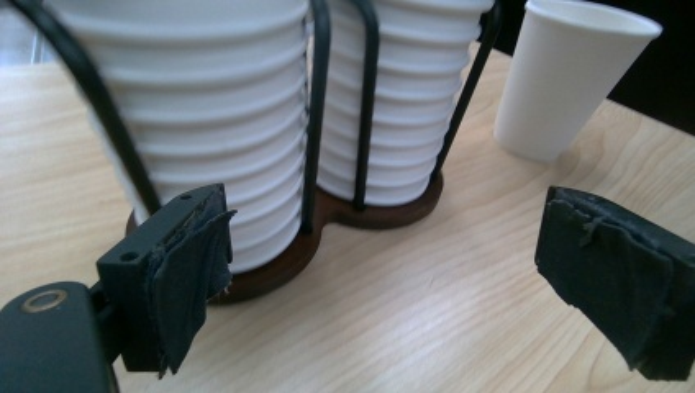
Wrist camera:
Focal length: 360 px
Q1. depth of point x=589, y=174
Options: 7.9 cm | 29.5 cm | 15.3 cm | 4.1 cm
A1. 29.5 cm

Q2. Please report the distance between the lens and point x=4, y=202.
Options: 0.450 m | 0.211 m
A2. 0.211 m

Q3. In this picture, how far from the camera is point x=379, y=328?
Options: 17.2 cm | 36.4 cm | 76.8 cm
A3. 17.2 cm

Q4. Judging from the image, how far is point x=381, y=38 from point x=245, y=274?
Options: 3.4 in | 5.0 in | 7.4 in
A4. 5.0 in

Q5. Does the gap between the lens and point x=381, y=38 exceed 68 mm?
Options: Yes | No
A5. Yes

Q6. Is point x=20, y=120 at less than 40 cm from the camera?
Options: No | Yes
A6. Yes

